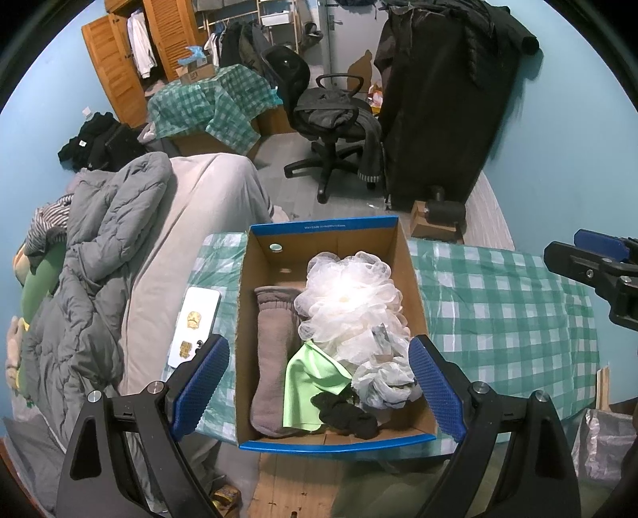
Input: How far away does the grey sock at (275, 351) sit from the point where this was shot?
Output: The grey sock at (275, 351) lies at roughly 29.3 cm from the camera.
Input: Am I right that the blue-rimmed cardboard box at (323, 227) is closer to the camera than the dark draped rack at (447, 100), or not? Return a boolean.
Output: True
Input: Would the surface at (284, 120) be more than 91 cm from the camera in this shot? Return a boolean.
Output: True
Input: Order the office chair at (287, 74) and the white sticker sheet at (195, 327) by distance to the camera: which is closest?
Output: Comparing the office chair at (287, 74) and the white sticker sheet at (195, 327), the smaller distance from the camera belongs to the white sticker sheet.
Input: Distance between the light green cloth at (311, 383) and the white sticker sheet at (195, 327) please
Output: Going straight from the light green cloth at (311, 383) to the white sticker sheet at (195, 327) covers 23.0 cm.
